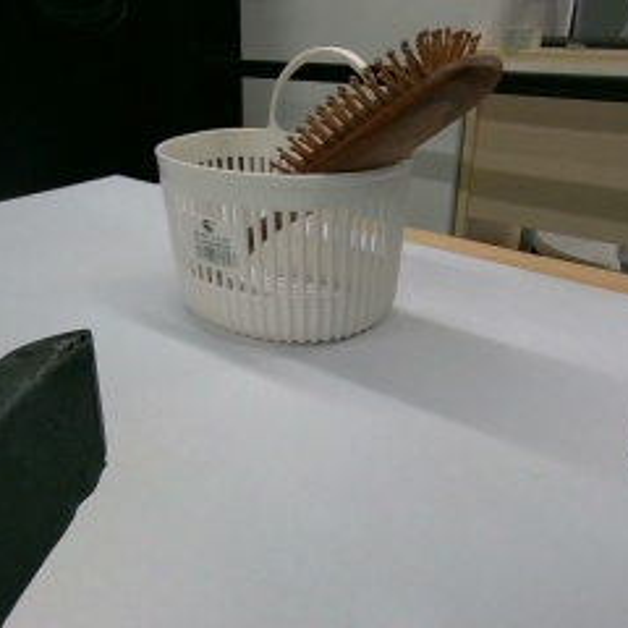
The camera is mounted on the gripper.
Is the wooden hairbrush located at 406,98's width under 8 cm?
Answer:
yes
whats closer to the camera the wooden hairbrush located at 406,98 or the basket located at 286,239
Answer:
the wooden hairbrush
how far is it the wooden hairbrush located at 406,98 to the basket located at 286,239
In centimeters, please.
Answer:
9.3 cm
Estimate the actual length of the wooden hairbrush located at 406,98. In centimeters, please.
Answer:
10.2 cm
